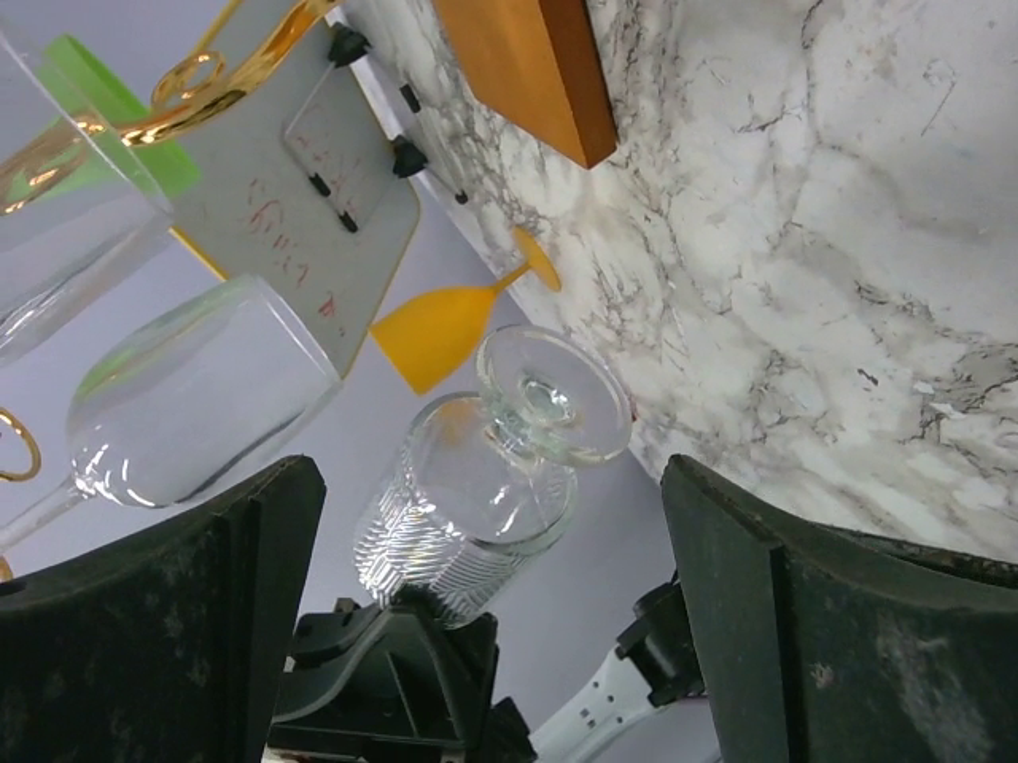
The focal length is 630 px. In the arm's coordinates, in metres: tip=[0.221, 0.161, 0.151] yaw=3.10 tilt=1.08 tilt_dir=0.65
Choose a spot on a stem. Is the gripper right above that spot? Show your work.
Stem: pixel (66, 496)
Going straight down, the gripper lands at: (934, 144)
Offset right in the image ≈ -0.088 m
Offset up in the image ≈ -0.086 m
Image right, in the arm's axes = (cos(yaw), sin(yaw)) = (cos(3.10), sin(3.10)) = (-0.999, 0.042)
Image up, in the arm's axes = (-sin(yaw), cos(yaw)) = (-0.042, -0.999)
Move = offset right * image right + offset up * image up = -0.088 * (-0.999, 0.042) + (-0.086) * (-0.042, -0.999) = (0.092, 0.082) m
Goal = tip + move = (0.221, 0.161) + (0.092, 0.082) = (0.313, 0.243) m
Distance to move = sqrt(0.092^2 + 0.082^2) = 0.123 m
Lined up (within 0.02 m)? 0.123 >= 0.02, so no
